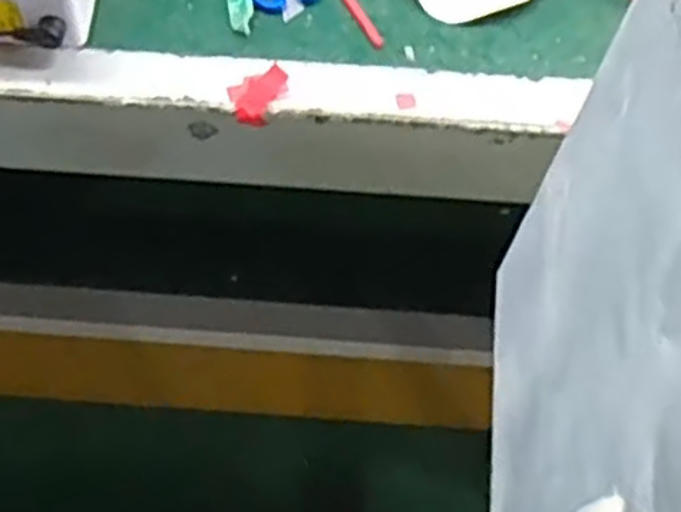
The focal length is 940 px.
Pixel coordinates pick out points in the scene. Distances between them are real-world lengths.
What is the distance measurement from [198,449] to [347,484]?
0.197m

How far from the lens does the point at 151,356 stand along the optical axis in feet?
4.080

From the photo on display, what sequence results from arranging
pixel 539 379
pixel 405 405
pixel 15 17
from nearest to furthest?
pixel 539 379 < pixel 15 17 < pixel 405 405

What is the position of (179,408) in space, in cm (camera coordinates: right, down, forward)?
(-21.3, 19.9, 125.1)

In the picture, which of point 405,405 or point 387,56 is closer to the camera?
point 387,56

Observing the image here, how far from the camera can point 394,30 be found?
703 millimetres

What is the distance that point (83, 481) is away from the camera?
1.253 m

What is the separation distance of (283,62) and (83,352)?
729mm

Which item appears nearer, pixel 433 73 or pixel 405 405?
pixel 433 73

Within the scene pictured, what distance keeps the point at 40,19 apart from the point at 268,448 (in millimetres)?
745

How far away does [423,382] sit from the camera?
1219mm

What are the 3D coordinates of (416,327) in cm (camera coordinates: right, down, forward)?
(9.6, 9.0, 123.8)

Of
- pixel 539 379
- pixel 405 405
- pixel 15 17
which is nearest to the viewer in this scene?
pixel 539 379

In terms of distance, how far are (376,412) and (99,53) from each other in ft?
2.315

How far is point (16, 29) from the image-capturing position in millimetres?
640

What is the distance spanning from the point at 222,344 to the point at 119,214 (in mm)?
262

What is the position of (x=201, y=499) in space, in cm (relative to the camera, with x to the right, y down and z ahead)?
(-18.1, 31.0, 123.5)

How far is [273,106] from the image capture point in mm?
652

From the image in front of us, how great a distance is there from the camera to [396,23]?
0.706 meters

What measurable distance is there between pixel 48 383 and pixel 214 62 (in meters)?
0.755

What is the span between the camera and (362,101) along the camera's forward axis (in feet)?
2.157

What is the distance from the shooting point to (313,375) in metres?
1.244

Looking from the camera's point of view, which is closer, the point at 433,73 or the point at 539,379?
the point at 539,379
